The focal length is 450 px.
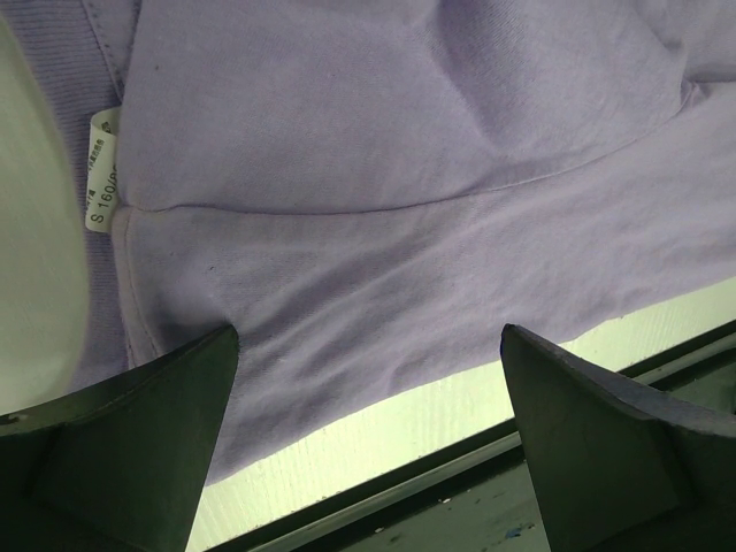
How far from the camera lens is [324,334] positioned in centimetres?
16.1

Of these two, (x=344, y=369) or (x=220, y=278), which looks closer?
(x=220, y=278)

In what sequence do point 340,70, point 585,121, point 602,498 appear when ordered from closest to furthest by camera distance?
point 602,498 < point 340,70 < point 585,121

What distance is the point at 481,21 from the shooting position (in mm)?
136

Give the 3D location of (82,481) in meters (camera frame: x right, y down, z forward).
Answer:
(-0.046, 0.032, 0.072)

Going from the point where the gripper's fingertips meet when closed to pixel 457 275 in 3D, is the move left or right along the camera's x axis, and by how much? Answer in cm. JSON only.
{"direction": "right", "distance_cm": 3.5}

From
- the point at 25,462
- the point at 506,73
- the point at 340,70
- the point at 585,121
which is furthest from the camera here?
the point at 585,121

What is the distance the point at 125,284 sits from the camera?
0.412 ft

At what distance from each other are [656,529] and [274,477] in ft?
0.486

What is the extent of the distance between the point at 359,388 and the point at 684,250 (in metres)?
0.187

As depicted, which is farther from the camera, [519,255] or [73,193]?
[519,255]

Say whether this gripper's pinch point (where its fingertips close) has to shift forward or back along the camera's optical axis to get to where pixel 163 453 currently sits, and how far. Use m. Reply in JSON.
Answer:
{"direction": "back", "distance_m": 0.050}

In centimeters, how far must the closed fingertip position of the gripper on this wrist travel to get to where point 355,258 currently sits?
2.6

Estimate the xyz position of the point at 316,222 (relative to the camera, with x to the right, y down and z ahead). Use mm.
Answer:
(-17, -19, 141)

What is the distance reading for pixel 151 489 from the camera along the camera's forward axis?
3.69 inches

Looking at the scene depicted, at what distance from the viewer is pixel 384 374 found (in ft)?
0.598

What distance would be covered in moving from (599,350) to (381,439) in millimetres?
133

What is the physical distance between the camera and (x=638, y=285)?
230 mm

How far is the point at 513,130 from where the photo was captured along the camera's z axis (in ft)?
0.518

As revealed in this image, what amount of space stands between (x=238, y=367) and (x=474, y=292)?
0.314 feet

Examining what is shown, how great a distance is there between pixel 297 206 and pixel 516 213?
0.287ft

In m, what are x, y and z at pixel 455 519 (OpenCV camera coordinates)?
(0.048, 0.133, 0.253)

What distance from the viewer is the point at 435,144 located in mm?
148

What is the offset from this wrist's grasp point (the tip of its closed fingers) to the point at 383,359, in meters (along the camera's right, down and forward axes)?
(0.007, 0.013, 0.029)

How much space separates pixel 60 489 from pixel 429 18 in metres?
0.140

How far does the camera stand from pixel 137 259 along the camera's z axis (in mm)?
124

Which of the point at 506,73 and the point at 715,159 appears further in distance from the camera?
the point at 715,159
